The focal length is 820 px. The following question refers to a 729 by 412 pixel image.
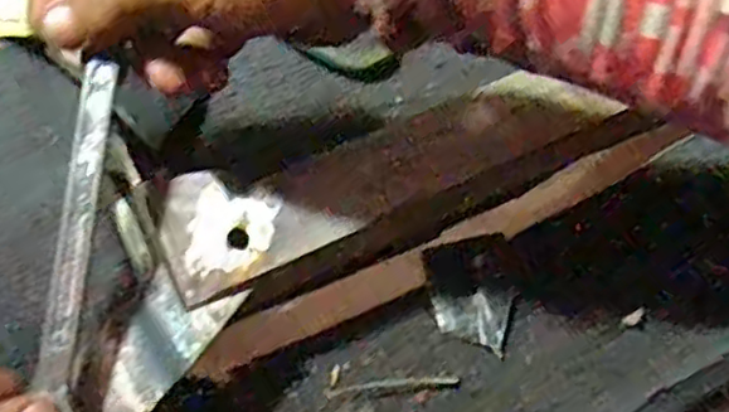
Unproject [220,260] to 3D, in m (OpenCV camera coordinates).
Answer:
(-0.055, 0.021, 0.313)

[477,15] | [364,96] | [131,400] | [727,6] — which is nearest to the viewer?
[727,6]

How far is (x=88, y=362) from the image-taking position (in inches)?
11.33

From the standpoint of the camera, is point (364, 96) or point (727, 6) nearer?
point (727, 6)

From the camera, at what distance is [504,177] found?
0.39 m

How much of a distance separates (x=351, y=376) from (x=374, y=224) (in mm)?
74

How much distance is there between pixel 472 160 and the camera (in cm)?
39.1

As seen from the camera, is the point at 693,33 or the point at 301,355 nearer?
the point at 693,33

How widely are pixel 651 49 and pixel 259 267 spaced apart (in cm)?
16.1

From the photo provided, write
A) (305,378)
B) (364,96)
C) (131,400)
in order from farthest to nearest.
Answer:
(364,96) → (305,378) → (131,400)

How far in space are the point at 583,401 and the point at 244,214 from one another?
156 millimetres

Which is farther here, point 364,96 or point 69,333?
point 364,96

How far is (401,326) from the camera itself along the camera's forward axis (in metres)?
0.36

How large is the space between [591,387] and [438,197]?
0.11 meters

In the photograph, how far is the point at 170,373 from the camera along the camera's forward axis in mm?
293

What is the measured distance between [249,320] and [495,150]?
0.14 meters

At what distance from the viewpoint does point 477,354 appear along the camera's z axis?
1.165ft

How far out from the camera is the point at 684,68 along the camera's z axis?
9.19 inches

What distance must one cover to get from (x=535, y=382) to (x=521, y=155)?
10.5 centimetres

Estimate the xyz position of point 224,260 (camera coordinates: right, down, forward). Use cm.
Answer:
(-5.4, 2.1, 31.3)

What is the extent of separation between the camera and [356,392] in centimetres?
34.8

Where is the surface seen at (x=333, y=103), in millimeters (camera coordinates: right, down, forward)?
(-16, -53, 421)

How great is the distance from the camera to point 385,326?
363mm
